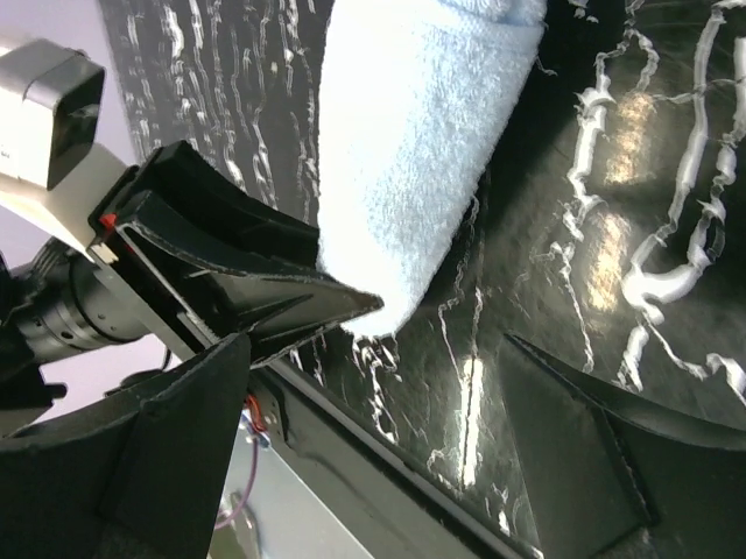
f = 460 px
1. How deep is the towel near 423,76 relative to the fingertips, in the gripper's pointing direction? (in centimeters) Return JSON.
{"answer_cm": 7}
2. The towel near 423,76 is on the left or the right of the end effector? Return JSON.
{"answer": "right"}
